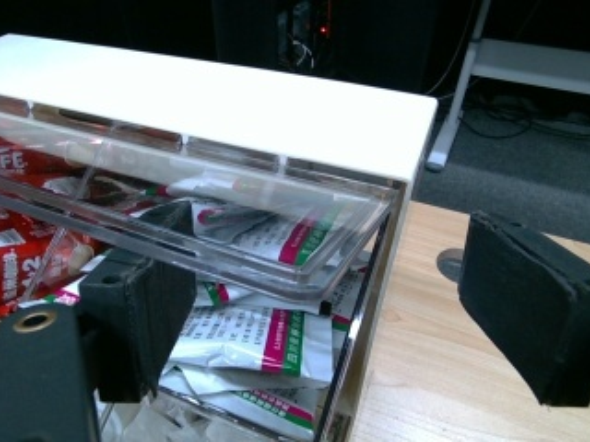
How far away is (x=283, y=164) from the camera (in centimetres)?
15.2

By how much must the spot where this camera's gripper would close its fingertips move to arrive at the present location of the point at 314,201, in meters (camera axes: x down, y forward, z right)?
(-0.014, 0.046, -0.001)

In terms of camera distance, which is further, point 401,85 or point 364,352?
point 401,85

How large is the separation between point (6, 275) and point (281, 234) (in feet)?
0.357

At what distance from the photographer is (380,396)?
1.081ft

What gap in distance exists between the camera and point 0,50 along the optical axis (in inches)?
9.17

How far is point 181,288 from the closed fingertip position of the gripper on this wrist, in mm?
42

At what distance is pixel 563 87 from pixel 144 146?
181.4cm

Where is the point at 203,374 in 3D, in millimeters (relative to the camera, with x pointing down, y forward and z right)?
(54, 140, -32)

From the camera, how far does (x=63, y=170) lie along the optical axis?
0.641ft

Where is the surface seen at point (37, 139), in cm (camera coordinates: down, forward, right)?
(-4.0, 19.5, -12.6)

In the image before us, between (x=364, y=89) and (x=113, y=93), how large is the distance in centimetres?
11.7

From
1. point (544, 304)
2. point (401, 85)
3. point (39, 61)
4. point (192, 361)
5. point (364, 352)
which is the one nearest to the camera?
point (544, 304)

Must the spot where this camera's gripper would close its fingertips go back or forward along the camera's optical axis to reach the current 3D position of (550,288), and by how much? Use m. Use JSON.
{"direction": "back", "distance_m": 0.041}

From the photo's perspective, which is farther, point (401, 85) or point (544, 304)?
point (401, 85)

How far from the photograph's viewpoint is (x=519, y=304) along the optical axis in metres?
0.079

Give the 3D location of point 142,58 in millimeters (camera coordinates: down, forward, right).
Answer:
(-90, 220, -84)

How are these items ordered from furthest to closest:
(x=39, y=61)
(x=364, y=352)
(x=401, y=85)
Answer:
(x=401, y=85) → (x=39, y=61) → (x=364, y=352)

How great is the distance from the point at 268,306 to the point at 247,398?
0.136ft

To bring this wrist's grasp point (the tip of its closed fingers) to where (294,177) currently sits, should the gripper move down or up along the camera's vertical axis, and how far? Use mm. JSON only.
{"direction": "up", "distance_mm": 23}

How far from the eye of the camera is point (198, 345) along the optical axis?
0.142m

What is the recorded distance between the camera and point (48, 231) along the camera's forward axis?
18.2 cm

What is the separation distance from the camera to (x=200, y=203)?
0.565 feet

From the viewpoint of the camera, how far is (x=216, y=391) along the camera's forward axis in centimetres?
13.5

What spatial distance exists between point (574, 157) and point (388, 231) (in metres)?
1.846

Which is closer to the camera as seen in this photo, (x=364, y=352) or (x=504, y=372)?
(x=364, y=352)

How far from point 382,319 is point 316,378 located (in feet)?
0.853
